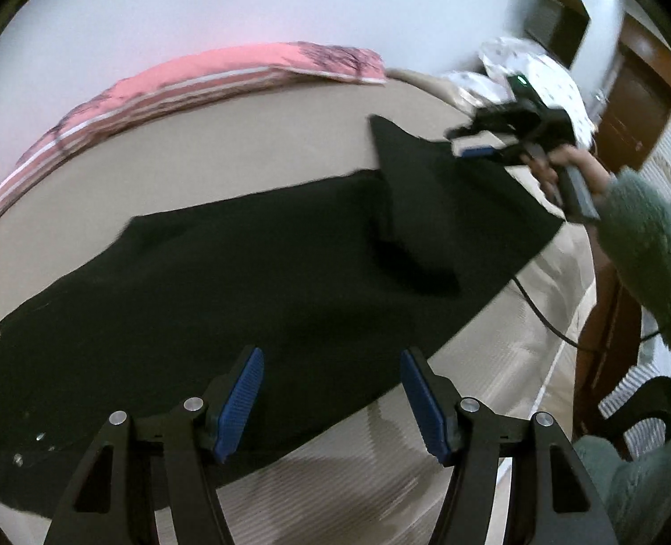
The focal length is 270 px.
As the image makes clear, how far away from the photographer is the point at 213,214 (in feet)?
0.739

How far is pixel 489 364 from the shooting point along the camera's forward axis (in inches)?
7.95

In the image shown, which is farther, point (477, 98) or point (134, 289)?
point (477, 98)

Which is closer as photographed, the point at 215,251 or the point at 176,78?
the point at 215,251

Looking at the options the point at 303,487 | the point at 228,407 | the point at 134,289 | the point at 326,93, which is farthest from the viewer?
the point at 326,93

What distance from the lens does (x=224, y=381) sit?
85 millimetres

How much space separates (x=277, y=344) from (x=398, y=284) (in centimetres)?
10.7

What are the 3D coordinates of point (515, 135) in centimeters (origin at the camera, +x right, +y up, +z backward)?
(22.1, 17.0, -25.2)

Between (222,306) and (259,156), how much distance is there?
0.216 metres

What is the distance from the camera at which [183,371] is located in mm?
153

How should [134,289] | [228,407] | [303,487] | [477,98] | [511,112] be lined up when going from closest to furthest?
[228,407] → [303,487] → [134,289] → [511,112] → [477,98]

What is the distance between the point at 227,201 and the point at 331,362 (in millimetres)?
170

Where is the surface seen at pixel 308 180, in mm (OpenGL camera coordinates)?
(-32, 108, -309)

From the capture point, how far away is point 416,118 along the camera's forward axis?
445mm

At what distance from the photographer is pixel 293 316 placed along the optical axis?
0.187 meters

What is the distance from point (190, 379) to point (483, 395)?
22.2cm

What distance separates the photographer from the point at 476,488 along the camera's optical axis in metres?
0.041

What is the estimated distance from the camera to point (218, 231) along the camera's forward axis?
0.684ft

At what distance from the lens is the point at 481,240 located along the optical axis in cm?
27.4

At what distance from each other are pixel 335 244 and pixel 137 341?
17.6cm

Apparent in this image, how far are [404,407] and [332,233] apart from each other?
153 millimetres

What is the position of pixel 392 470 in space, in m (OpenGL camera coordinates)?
(0.040, -0.135, -0.149)
